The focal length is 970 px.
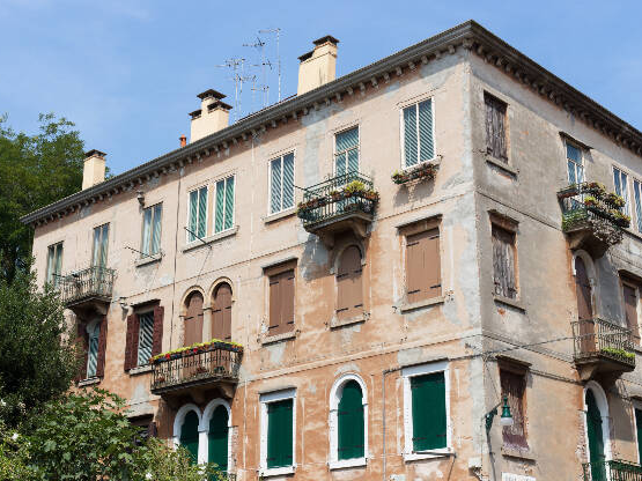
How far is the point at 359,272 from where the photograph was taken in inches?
1056

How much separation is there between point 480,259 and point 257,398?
8.27 meters

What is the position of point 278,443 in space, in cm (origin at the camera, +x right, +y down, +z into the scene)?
(-121, 575, 2748)

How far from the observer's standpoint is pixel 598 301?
27.7m

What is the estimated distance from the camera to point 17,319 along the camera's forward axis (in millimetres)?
31124

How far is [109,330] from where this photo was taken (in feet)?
112

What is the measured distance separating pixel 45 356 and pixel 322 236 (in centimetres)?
1027

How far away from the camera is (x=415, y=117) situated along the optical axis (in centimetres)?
2676

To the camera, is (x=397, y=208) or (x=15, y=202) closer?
(x=397, y=208)

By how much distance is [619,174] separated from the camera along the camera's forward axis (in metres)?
31.0

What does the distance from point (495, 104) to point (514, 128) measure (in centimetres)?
87

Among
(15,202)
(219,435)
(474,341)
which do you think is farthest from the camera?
(15,202)

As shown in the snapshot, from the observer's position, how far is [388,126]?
27.3 metres

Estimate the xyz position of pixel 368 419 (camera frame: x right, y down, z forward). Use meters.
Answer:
(1.23, 4.64, 25.22)

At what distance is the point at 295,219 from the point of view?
2896 centimetres

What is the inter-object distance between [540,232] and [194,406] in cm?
1179

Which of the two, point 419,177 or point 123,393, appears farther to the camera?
point 123,393

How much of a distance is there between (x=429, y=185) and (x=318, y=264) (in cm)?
421

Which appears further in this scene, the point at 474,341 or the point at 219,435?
the point at 219,435

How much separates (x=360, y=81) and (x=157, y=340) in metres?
11.0

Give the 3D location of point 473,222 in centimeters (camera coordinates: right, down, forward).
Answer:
(384, -45, 2448)

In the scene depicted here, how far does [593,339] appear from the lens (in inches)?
1039

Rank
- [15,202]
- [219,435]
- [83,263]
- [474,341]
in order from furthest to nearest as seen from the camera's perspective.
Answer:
1. [15,202]
2. [83,263]
3. [219,435]
4. [474,341]
